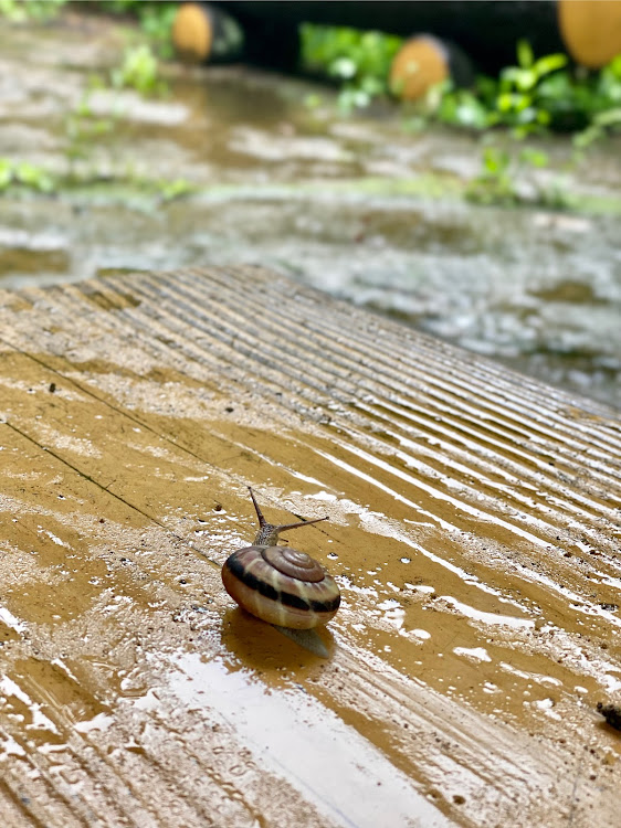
Prompt: How far away from the viewer does the snail shell @ (x=281, y=581) sit?
Response: 278 millimeters

Prompt: The spot at pixel (x=235, y=626) is how far from the camera?
Response: 282 millimeters

Prompt: If I'm looking through this camera, how far away is the spot at pixel (x=32, y=639)?
Response: 279 millimeters

Prompt: What depth does the camera see the spot at pixel (x=404, y=562) at?
Response: 292 millimeters

Prompt: Tell me how far it is between the spot at pixel (x=578, y=641) and the snail shell @ (x=281, y=581).
Response: 64 millimeters

Prompt: From where this photo was taken, how far away is the spot at pixel (x=578, y=641)?
Response: 284 millimeters

Prompt: Measure the spot at pixel (x=235, y=626) to the spot at pixel (x=404, y=562), straight line.
Response: 39 millimeters

